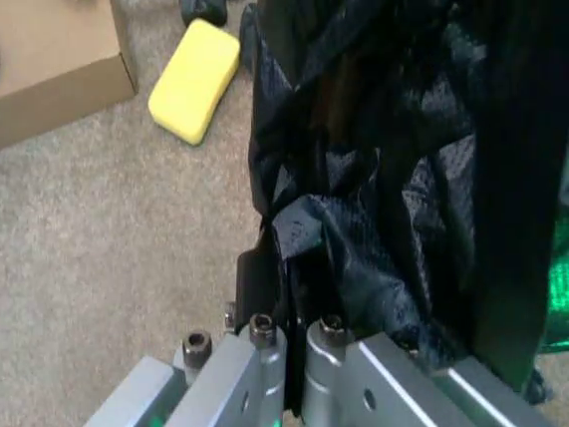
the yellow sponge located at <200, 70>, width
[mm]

around 69 mm

